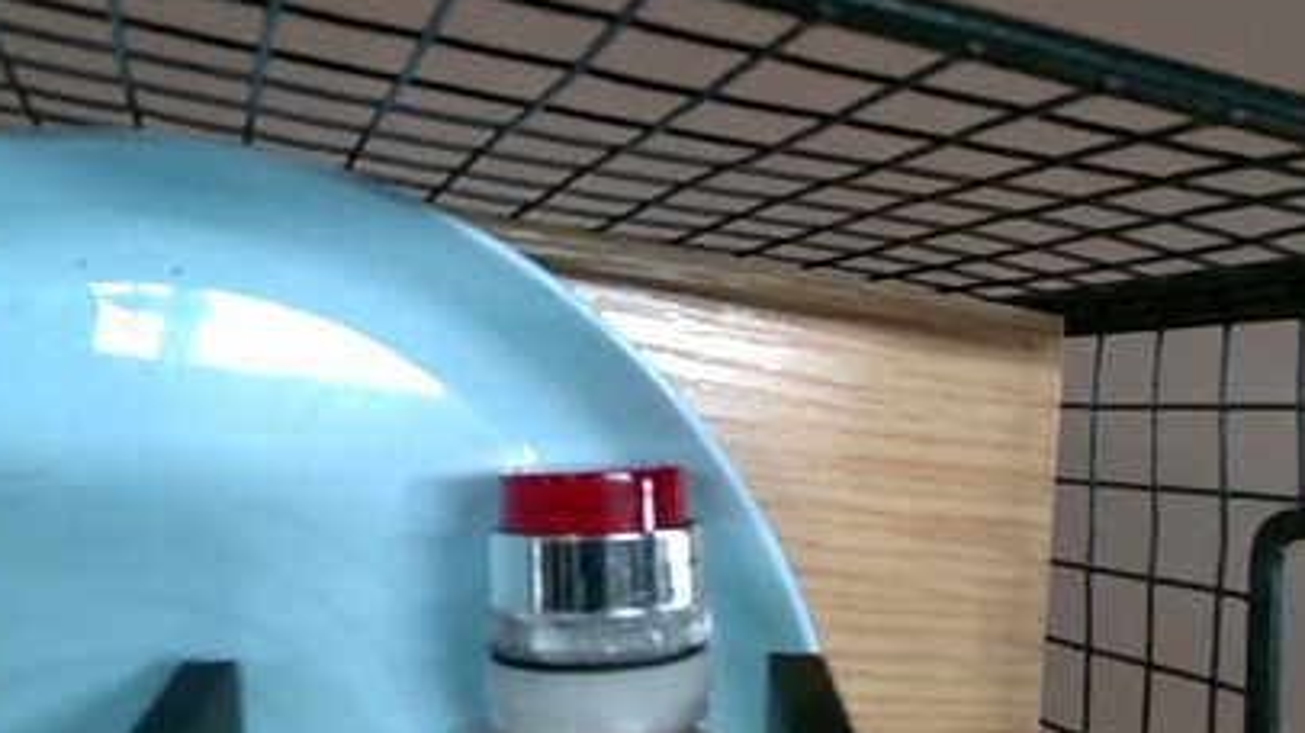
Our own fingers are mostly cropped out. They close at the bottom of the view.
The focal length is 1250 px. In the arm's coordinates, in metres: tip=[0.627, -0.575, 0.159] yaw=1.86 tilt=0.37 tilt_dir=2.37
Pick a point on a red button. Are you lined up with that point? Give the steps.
Red button: pixel (596, 692)
Spot straight below the gripper: (507, 713)
Gap right in the picture ~ 0.004 m
Gap up in the picture ~ 0.008 m
Picture right, in the arm's axes = (cos(yaw), sin(yaw)) = (cos(1.86), sin(1.86)) = (-0.285, 0.958)
Picture up, in the arm's axes = (-sin(yaw), cos(yaw)) = (-0.958, -0.285)
Move = gap right * picture right + gap up * picture up = 0.004 * (-0.285, 0.958) + 0.008 * (-0.958, -0.285) = (-0.009, 0.002) m
Target = tip + move = (0.627, -0.575) + (-0.009, 0.002) = (0.618, -0.573) m
Distance to move = sqrt((-0.009)**2 + 0.002**2) = 0.009 m
Lined up (within 0.02 m)? 0.009 < 0.02, so yes
